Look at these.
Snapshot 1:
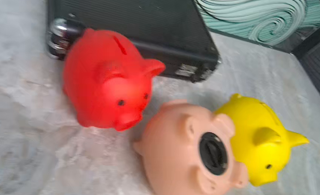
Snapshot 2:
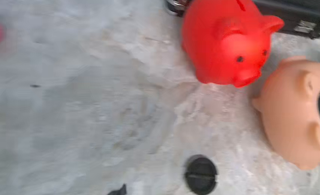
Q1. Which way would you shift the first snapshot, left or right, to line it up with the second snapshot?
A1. Right

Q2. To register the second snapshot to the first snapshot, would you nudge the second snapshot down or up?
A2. Down

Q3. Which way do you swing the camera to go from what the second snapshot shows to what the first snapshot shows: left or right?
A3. Right

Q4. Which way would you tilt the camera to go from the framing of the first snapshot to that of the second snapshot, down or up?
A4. Down

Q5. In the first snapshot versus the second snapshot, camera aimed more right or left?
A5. Right

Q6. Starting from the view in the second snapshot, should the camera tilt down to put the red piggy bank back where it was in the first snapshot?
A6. No

